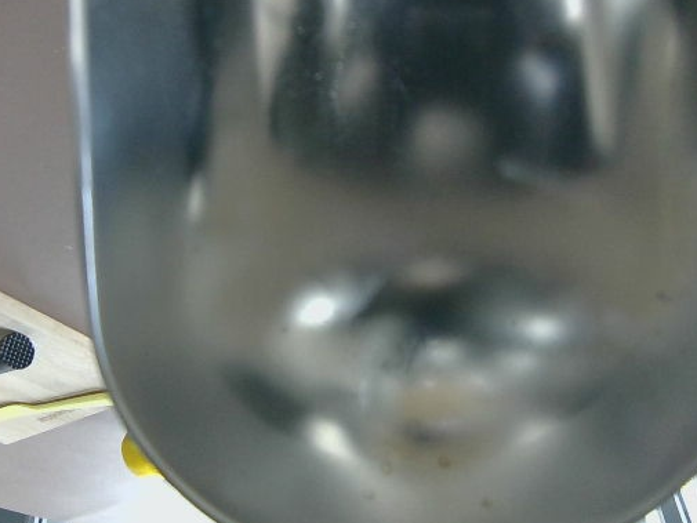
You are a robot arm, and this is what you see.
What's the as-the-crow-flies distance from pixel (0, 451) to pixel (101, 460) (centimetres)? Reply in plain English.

Around 11.9 centimetres, point to point.

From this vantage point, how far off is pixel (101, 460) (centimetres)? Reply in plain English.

Close to 84.6 centimetres.

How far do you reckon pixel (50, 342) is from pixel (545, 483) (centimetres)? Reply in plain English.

Approximately 49.0 centimetres.

